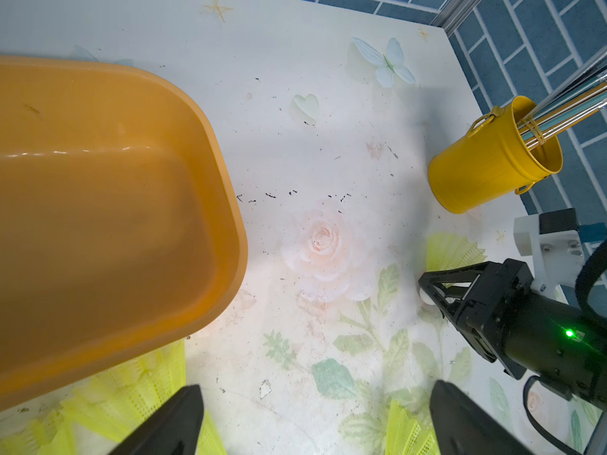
| farther from camera (the spot at (x=197, y=404) vs the spot at (x=60, y=306)) | the spot at (x=60, y=306) |
| the shallow yellow-orange plastic storage box @ (x=241, y=243) distance from viewpoint | 18 cm |
| the spot at (x=77, y=35) z-depth | 24 cm |
